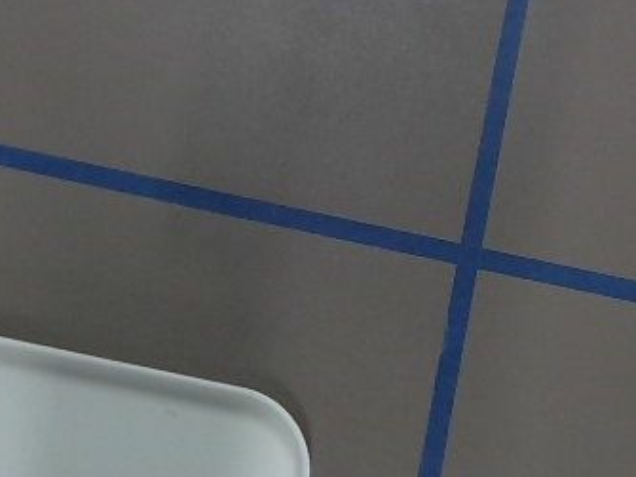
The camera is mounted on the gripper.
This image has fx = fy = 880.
Prompt: What is the distance between point column 162, row 325 and point column 57, row 166, measured point to point? (Unit: cm) Digits only.
Response: 9.0

Prompt: Please tell me the depth of point column 598, row 35 as seen from the camera. (Unit: cm) Digits only.
Response: 42.6

Prompt: How far away from the viewer does point column 37, row 14 sit? (Unit: cm) Digits only.
Response: 41.5

Prompt: Give the 3D distance separating point column 150, row 335 and point column 598, row 35. (Unit: cm) Digits only.
Response: 25.7

